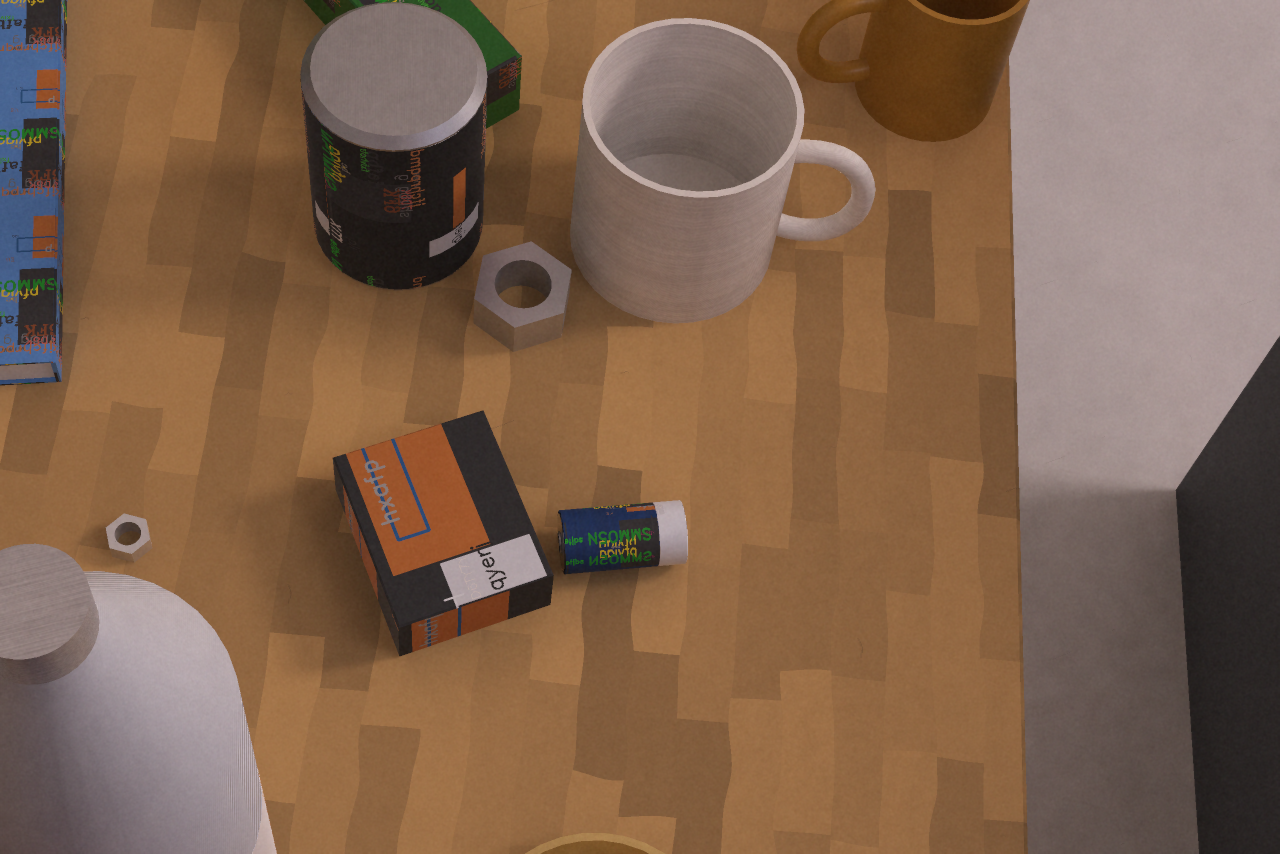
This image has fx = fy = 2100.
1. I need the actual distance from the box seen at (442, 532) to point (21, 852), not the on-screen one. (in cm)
30.4
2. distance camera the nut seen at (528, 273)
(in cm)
91.1
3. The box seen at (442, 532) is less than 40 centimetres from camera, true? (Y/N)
N
